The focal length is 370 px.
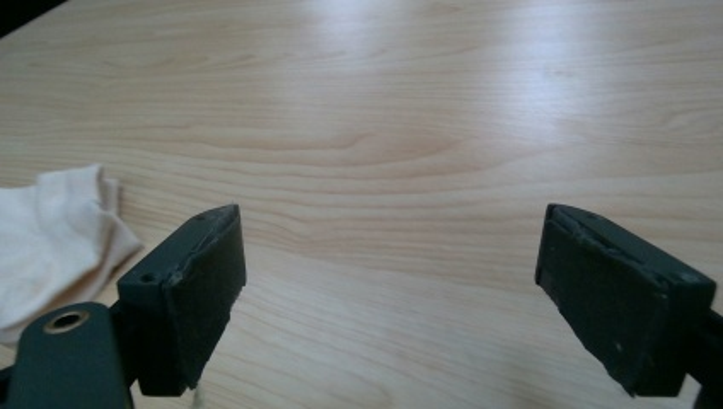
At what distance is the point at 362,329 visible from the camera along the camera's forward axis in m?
0.141

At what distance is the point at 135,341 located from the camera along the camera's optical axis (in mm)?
65

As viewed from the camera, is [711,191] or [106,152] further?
[106,152]

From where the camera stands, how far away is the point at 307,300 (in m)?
0.154

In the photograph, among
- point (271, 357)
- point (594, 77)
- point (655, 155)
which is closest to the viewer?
point (271, 357)

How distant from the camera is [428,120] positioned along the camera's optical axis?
21.2 centimetres

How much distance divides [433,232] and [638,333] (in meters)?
0.100

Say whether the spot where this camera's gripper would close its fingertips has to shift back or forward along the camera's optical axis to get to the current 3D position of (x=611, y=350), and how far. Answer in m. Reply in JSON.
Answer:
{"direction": "back", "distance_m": 0.041}

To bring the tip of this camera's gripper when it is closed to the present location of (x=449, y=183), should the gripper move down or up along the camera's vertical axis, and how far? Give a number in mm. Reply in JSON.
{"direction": "up", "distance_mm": 19}

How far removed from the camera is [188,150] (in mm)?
244

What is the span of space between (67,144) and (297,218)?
22.6 cm

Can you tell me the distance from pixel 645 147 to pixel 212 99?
273 mm

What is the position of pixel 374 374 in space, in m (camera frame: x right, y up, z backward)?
(0.005, -0.059, -0.130)

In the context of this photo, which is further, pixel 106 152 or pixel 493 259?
pixel 106 152

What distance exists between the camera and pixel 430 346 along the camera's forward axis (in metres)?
0.132

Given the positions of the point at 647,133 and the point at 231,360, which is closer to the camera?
the point at 231,360

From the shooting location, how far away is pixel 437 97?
0.732 feet

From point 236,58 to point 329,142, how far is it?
163 millimetres

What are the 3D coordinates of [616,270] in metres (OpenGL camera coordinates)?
(0.048, -0.012, -0.068)

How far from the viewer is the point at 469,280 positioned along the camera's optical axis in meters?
0.145

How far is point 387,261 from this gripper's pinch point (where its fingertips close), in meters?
0.048

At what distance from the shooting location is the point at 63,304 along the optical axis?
7.01 inches

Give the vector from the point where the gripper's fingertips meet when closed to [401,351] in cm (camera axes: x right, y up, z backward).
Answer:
(0.6, -4.5, -2.1)

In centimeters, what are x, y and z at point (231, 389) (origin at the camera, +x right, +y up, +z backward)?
(-4.8, -6.8, -13.6)

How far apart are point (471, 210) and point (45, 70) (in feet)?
1.584

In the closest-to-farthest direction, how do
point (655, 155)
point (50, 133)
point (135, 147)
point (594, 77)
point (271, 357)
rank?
1. point (271, 357)
2. point (655, 155)
3. point (594, 77)
4. point (135, 147)
5. point (50, 133)

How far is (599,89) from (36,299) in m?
0.311
